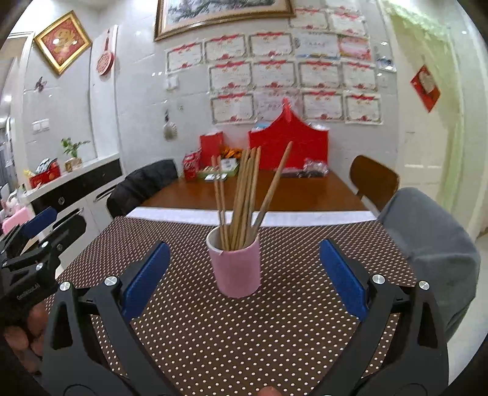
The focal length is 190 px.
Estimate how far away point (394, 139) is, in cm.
95.0
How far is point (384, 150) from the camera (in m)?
0.99
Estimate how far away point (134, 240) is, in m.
0.45
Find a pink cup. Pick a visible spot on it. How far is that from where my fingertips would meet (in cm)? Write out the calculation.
Where the fingertips would meet: pixel (246, 239), depth: about 12.9 cm
Pink cup: pixel (236, 270), depth: about 26.4 cm
Forward = object depth - fingertip depth = 26.4 - 12.9 = 13.5 cm
Right of the fingertips: about -1.4 cm
Down from the fingertips: about 8.6 cm
Distance = sqrt(forward^2 + right^2 + down^2) = sqrt(13.5^2 + (-1.4)^2 + 8.6^2) = 16.1 cm
